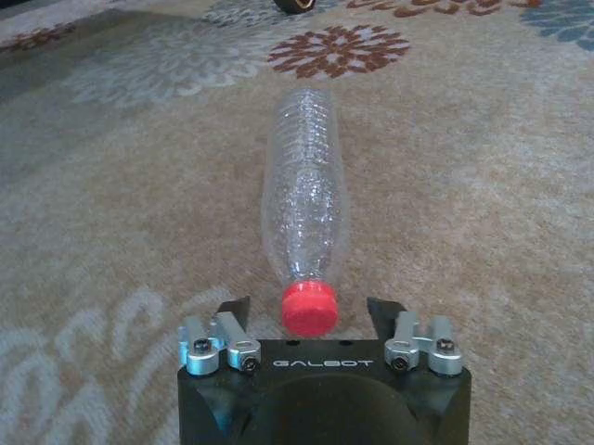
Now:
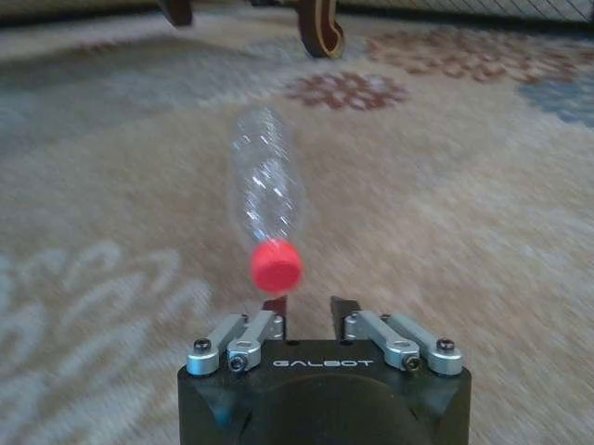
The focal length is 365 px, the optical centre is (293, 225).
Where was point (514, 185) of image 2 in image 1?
[560, 139]
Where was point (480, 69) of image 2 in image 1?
[473, 0]
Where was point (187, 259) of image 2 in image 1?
[241, 295]
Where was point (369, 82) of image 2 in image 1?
[360, 35]
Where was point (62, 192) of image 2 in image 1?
[69, 234]
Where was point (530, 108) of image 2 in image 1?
[543, 38]
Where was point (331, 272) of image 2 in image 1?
[404, 282]
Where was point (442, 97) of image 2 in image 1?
[444, 42]
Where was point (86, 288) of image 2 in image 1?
[141, 353]
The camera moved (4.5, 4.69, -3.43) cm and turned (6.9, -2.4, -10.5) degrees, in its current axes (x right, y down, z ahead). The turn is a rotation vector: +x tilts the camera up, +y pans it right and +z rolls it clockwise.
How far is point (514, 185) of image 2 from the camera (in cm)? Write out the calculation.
Same point in image 1: (560, 139)
Lens distortion: small
With the camera's turn undone = (560, 139) rotated by (-6.9, 2.4, 10.5) degrees = (588, 234)
Disparity in x = 588 - 514 = 74 px
Pixels from centre = 588 - 293 = 295 px
Depth = (focal length × move right - pixels from centre × move ahead) / disparity = (365 × 4.5 - 295 × (-3.43)) / 74 = (1642.5 - (-1011.85)) / 74 = 2654.35 / 74 = 35.9 cm
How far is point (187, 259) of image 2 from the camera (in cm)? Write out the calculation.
Same point in image 1: (241, 295)
Lens distortion: small
With the camera's turn undone = (241, 295) rotated by (-6.9, 2.4, 10.5) degrees = (239, 331)
Disparity in y = 331 - 259 = 72 px
Pixels from centre = 331 - 225 = 106 px
Depth = (focal length × move down - pixels from centre × move ahead) / disparity = (365 × 4.69 - 106 × (-3.43)) / 72 = (1711.85 - (-363.58)) / 72 = 2075.43 / 72 = 28.8 cm
